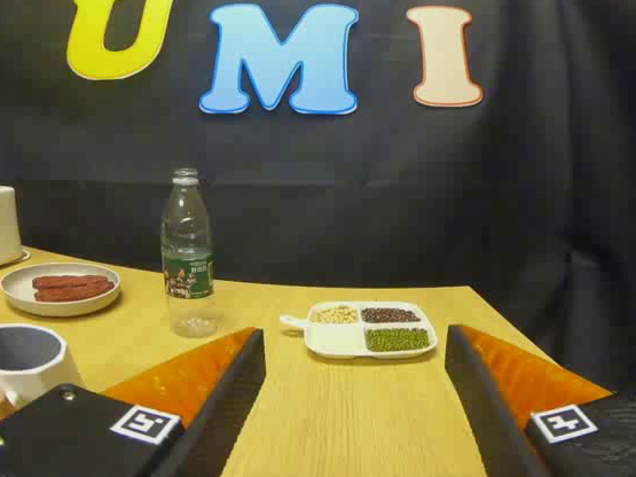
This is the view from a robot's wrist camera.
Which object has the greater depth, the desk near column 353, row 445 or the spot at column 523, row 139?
the spot at column 523, row 139
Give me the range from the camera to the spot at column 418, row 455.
roughly 8.7 inches
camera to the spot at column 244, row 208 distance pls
roughly 28.7 inches
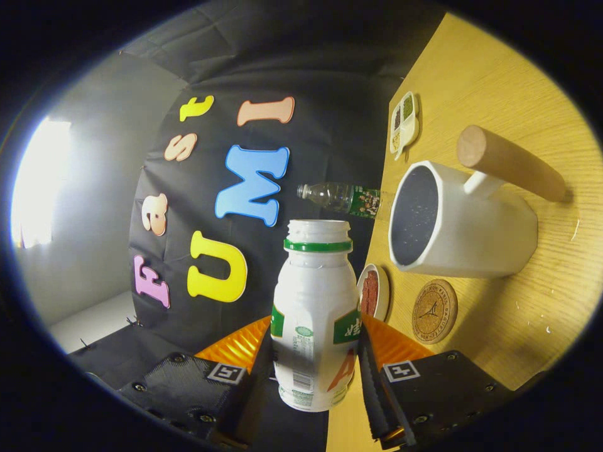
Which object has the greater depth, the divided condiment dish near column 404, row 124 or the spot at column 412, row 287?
the divided condiment dish near column 404, row 124
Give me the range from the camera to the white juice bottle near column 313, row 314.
roughly 3.5 inches
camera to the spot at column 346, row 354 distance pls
roughly 3.6 inches
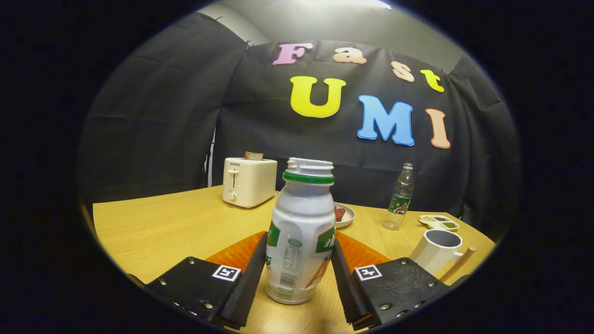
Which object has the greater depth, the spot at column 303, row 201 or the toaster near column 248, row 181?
the toaster near column 248, row 181
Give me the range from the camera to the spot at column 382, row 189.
roughly 26.0 inches
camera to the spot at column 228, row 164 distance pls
roughly 16.1 inches
